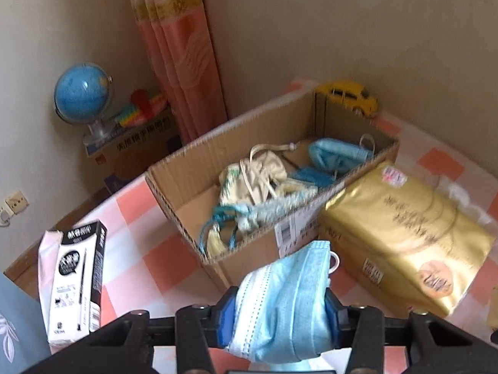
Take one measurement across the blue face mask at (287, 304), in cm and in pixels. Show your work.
Physical span ≈ 4.3 cm
Edges: (235, 301), (325, 307)
Span in pixels = sqrt((325 - 235)^2 + (307 - 301)^2) = 90 px
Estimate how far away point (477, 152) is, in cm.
32.6
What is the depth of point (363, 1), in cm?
31.2
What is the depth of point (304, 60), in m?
0.490
